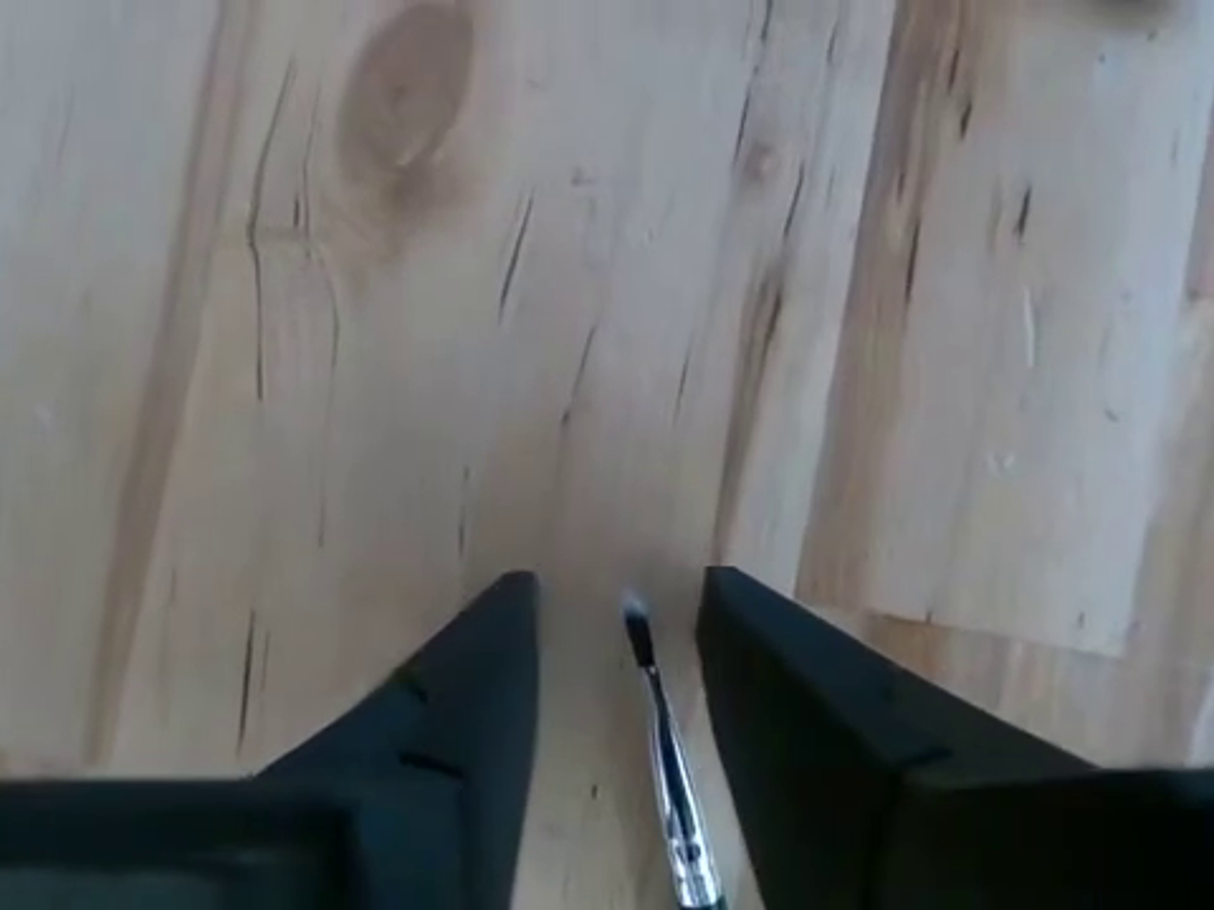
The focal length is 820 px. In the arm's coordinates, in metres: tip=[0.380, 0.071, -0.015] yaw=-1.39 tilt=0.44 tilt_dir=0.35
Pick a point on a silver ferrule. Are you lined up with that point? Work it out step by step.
Silver ferrule: at (663, 757)
Spot straight below the gripper: (631, 593)
Error right in the picture: about 0.003 m
Error up in the picture: about -0.020 m
Picture right, in the arm's axes = (cos(yaw), sin(yaw)) = (cos(-1.39), sin(-1.39)) = (0.180, -0.984)
Picture up, in the arm's axes = (-sin(yaw), cos(yaw)) = (0.984, 0.180)
Move = error right * picture right + error up * picture up = 0.003 * (0.180, -0.984) + (-0.020) * (0.984, 0.180) = (-0.019, -0.007) m
New position = tip + move = (0.380, 0.071) + (-0.019, -0.007) = (0.361, 0.064) m
Length of the move = sqrt((-0.019)^2 + (-0.007)^2) = 0.02025 m
Lined up (within 0.02 m)? 0.02025 >= 0.02, so no
